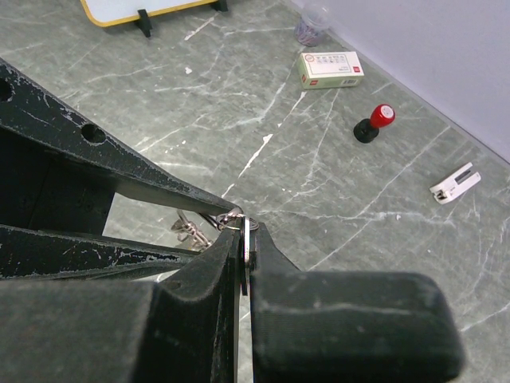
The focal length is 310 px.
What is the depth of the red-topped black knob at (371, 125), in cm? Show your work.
Actual size ≈ 7.9 cm
Edge pixels: (357, 139), (392, 107)
Size in the image = √((392 - 357)² + (139 - 107)²) = 47 px
Depth = focal length · actual size / size in the image = 310 · 7.9 / 47 = 52.1 cm
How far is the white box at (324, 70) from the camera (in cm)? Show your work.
Actual size ≈ 11.7 cm
Edge pixels: (299, 71), (362, 69)
Size in the image = √((362 - 299)² + (71 - 69)²) = 63 px
Depth = focal length · actual size / size in the image = 310 · 11.7 / 63 = 57.6 cm
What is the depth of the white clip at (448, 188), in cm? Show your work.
Actual size ≈ 8.5 cm
Edge pixels: (435, 198), (472, 173)
Size in the image = √((472 - 435)² + (198 - 173)²) = 45 px
Depth = focal length · actual size / size in the image = 310 · 8.5 / 45 = 58.6 cm
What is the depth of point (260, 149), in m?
0.52
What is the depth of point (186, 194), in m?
0.15
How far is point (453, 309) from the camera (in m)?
0.51
